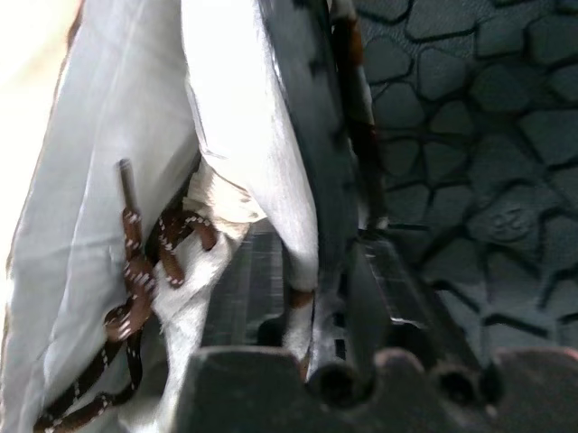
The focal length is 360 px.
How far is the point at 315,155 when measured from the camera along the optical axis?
72 mm

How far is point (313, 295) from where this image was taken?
0.282ft

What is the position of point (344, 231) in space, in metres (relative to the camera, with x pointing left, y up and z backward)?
(-0.014, -0.004, -0.083)

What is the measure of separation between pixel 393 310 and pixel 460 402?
18 mm

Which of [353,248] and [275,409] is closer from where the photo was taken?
[275,409]

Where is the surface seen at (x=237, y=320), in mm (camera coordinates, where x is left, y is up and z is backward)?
(8, -18, -62)

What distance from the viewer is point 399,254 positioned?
0.080m

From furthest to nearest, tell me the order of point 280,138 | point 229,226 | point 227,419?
point 229,226
point 280,138
point 227,419

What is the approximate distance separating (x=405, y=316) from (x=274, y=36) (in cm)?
5.6

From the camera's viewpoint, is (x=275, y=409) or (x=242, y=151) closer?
(x=275, y=409)

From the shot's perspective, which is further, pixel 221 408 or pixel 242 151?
pixel 242 151

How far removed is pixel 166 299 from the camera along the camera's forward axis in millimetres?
100

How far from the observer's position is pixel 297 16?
0.213 ft

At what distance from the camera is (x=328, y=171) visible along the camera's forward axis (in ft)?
0.243

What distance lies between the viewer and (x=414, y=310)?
0.066 metres

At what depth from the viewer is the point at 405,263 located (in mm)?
77

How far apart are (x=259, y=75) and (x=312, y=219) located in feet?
0.101

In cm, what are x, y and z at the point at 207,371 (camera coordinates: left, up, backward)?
(1.2, -2.4, -5.4)

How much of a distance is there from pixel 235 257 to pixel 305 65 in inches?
1.60

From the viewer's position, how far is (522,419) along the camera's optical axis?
0.051m

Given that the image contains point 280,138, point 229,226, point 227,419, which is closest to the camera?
point 227,419

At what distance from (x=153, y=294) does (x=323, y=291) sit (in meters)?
0.049
